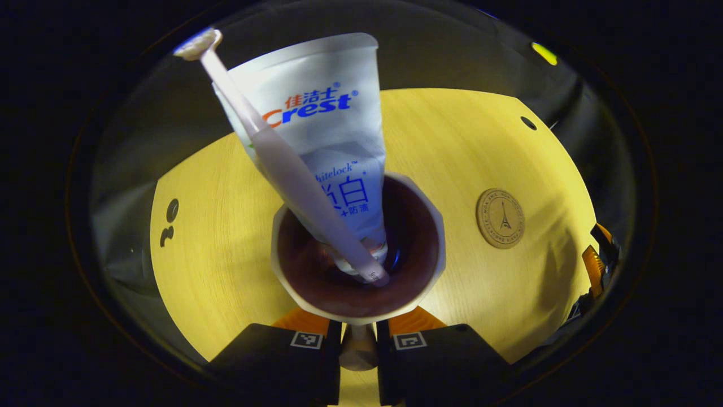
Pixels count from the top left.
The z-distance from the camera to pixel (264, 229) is 0.197 m.
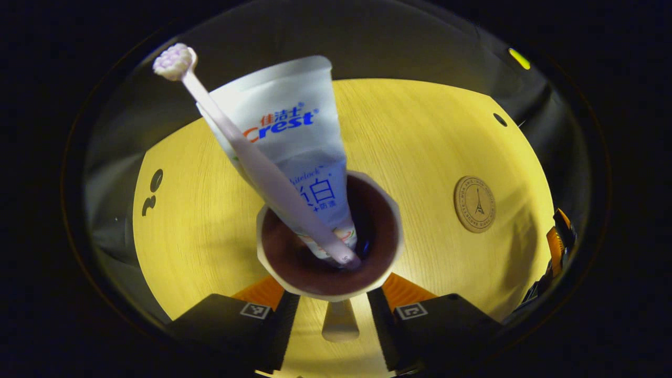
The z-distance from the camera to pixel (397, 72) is 0.231 m.
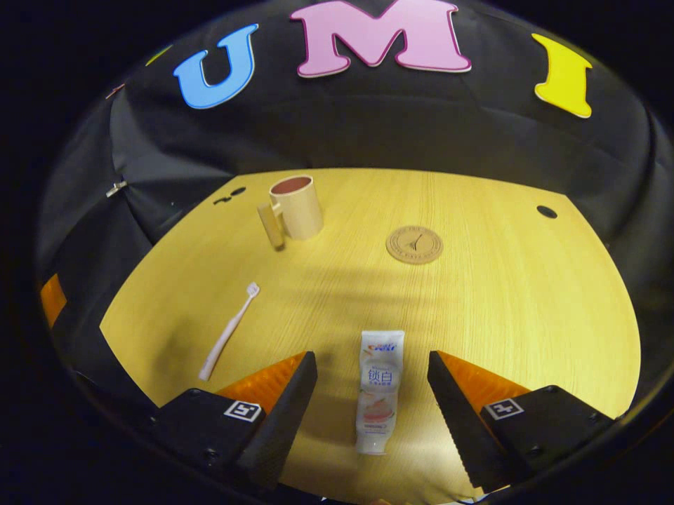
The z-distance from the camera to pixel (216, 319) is 0.299 m.
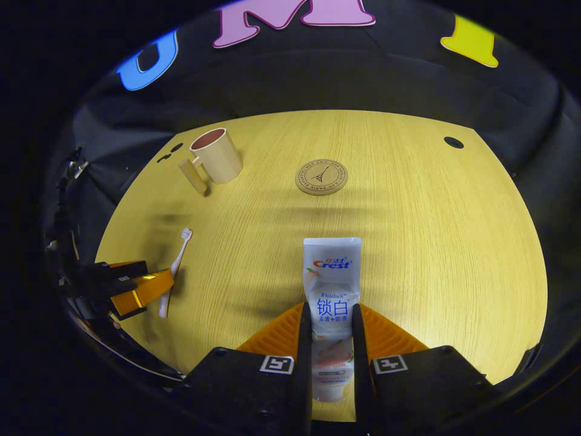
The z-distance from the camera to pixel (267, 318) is 0.219 m.
